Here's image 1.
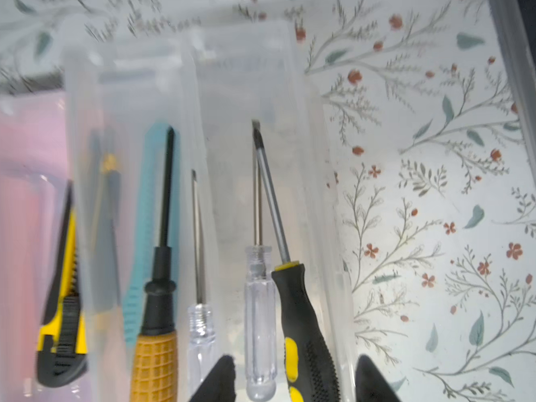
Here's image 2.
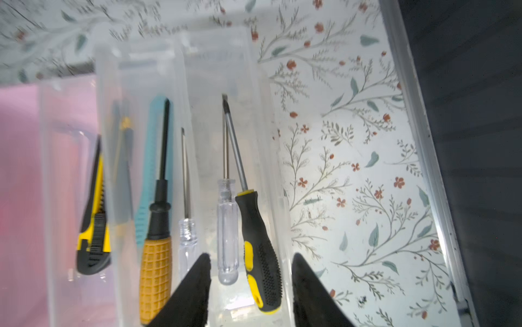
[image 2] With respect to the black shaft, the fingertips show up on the right side of the frame.
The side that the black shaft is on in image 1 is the left.
